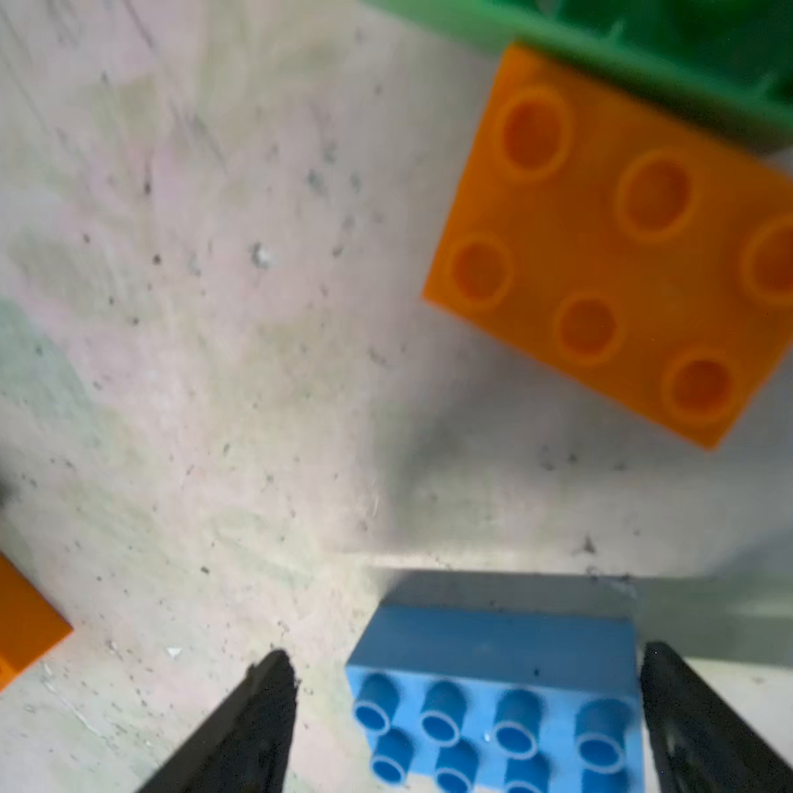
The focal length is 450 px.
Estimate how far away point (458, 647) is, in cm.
10.1
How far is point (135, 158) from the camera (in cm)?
9.5
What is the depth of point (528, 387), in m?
0.088
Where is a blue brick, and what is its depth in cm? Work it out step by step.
Pixel: (492, 700)
Edge pixels: (354, 699), (640, 699)
Apparent size = 640 - 354 = 286 px
Real size ~ 6.0 cm
Depth = focal length * real size / apparent size = 450 * 6.0 / 286 = 9.4 cm
